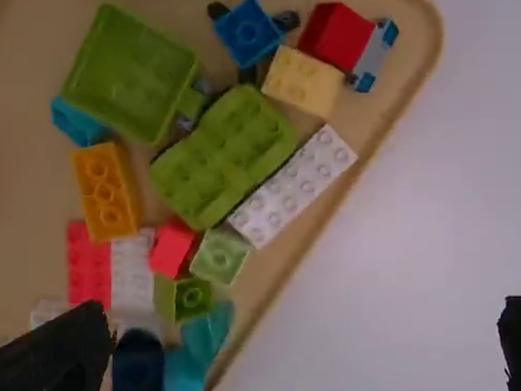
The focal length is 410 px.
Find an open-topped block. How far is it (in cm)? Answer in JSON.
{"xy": [130, 74], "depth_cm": 24.3}
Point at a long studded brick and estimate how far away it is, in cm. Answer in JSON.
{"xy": [290, 186], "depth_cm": 28.1}
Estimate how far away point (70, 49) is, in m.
0.276
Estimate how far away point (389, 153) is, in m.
0.288
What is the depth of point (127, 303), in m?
0.296
